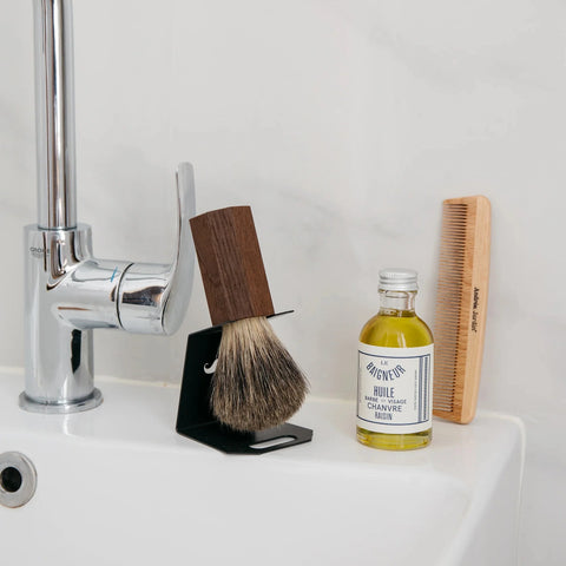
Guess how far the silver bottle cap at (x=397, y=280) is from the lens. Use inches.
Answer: 27.4
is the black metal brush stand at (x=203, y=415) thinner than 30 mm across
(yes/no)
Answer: No.
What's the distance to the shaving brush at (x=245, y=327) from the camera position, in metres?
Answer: 0.694
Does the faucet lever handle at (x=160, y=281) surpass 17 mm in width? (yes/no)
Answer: Yes.
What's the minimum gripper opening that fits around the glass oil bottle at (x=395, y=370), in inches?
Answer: 1.5
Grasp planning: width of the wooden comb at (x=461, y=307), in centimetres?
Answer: 2.7
